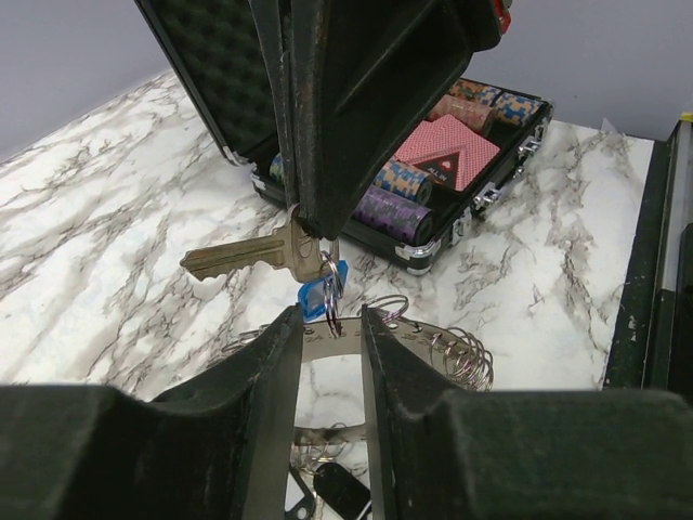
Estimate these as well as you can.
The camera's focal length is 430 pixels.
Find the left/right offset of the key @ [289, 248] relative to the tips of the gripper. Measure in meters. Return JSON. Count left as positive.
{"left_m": 0.012}
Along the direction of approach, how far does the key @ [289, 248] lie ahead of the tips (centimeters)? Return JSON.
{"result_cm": 0.6}
